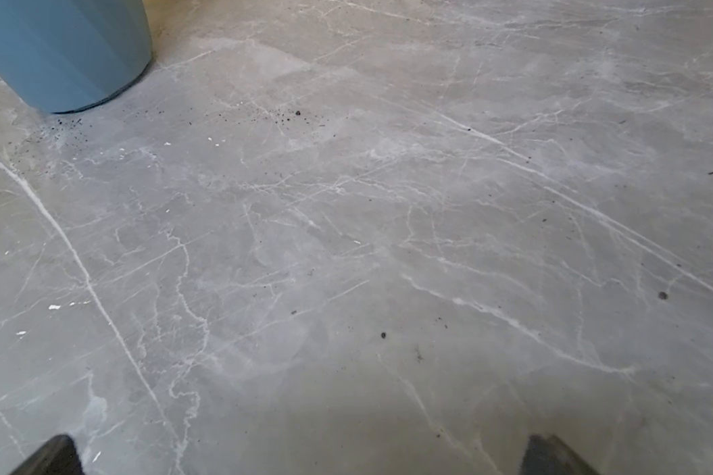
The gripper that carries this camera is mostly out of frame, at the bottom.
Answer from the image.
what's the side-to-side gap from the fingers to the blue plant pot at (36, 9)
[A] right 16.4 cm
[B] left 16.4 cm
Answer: [B]
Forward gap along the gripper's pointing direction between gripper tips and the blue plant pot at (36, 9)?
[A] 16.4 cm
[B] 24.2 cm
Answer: [B]
